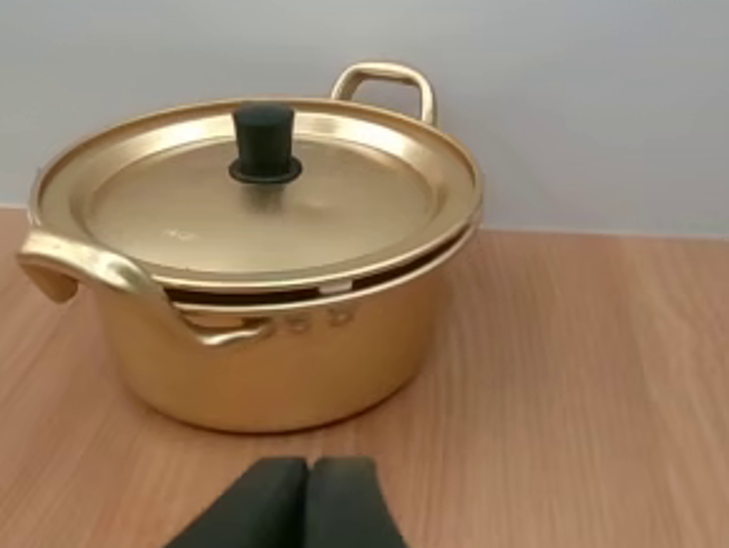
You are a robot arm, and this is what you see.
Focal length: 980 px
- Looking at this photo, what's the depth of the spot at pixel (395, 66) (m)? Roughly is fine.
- 0.45 m
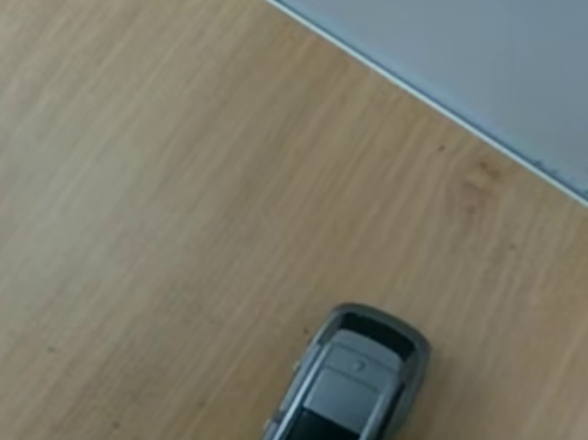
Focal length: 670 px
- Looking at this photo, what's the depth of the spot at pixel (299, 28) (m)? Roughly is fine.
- 0.18 m
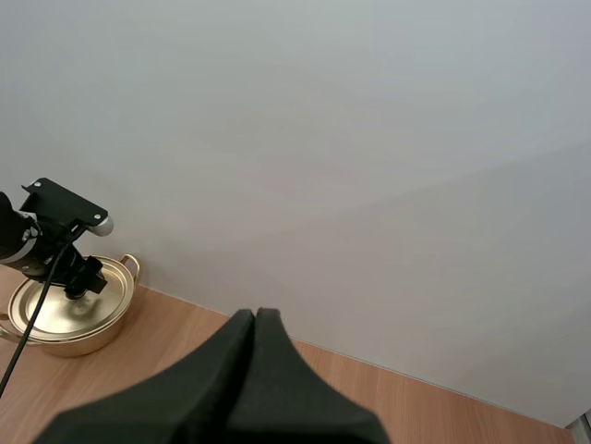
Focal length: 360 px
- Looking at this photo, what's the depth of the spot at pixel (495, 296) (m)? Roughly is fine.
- 0.48 m
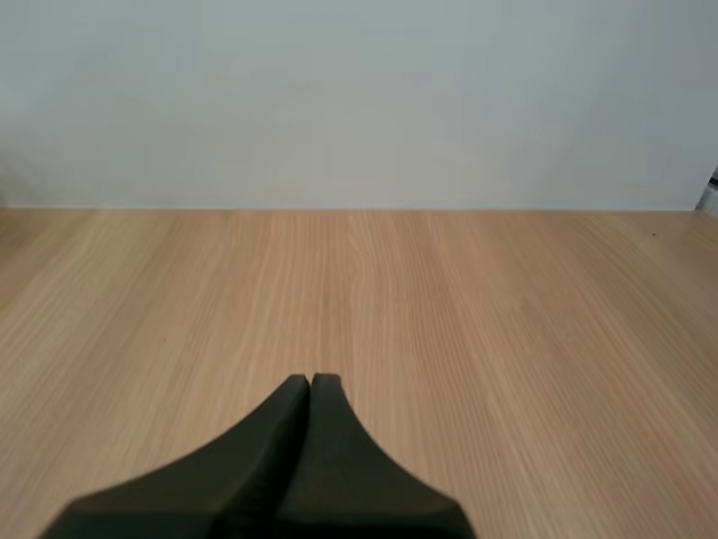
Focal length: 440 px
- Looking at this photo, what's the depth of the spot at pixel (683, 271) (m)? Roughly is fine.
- 0.40 m
